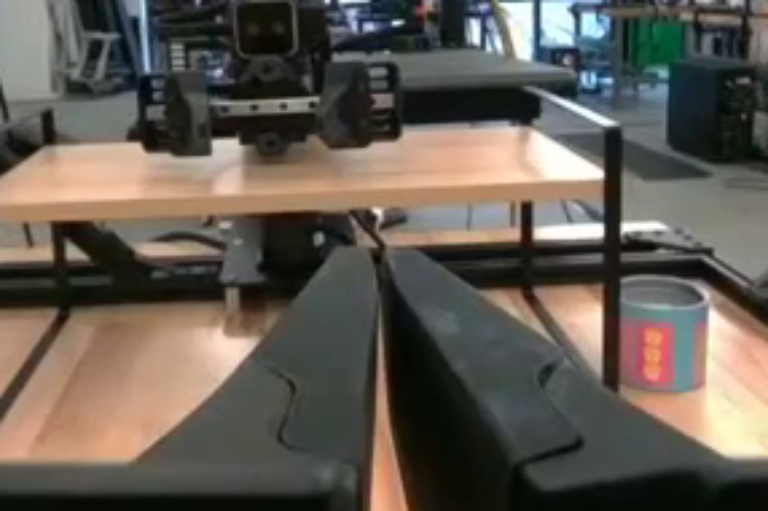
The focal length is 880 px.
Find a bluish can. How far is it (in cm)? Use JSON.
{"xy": [664, 302], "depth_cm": 58.6}
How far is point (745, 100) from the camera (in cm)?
495.6
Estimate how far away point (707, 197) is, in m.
4.238
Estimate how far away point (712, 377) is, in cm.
58.7
